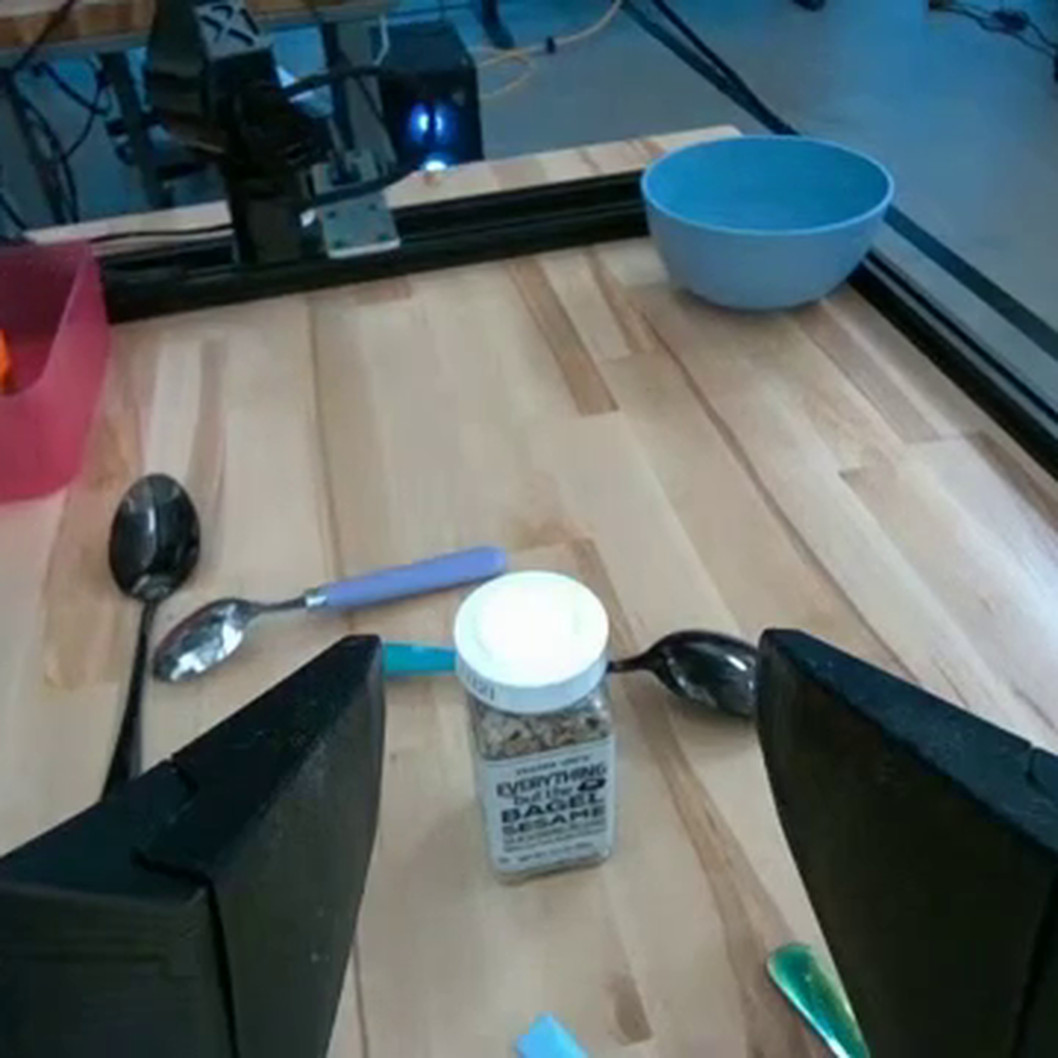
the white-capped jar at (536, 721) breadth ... 42 mm
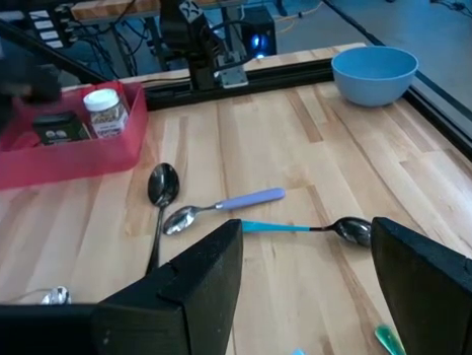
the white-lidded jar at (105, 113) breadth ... 52 mm
